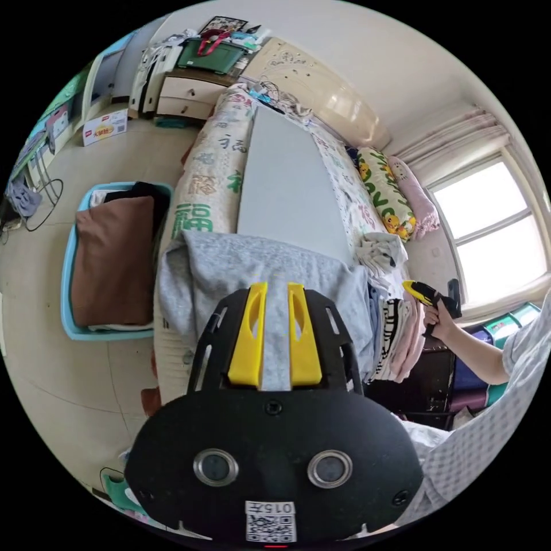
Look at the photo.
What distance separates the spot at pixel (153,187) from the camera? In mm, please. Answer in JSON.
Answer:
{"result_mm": 429}
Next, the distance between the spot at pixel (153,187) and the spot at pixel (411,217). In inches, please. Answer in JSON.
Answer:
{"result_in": 70.1}
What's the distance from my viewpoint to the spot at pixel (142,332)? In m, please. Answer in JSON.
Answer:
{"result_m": 0.356}
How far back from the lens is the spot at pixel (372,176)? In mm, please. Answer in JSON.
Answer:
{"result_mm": 1201}
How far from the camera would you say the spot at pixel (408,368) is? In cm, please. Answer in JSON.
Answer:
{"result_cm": 49.9}
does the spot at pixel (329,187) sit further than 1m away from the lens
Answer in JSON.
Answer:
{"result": false}
